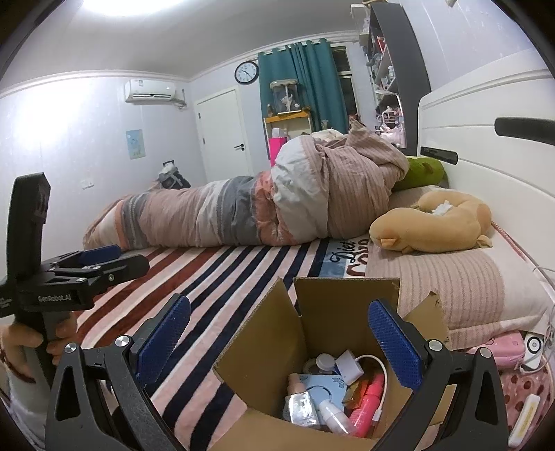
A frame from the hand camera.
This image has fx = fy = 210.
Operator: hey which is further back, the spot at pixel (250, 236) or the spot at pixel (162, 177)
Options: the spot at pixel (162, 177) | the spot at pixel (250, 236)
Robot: the spot at pixel (162, 177)
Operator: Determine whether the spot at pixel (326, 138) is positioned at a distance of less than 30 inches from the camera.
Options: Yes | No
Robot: No
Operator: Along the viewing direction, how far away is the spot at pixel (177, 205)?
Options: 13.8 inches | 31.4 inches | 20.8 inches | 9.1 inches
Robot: 31.4 inches
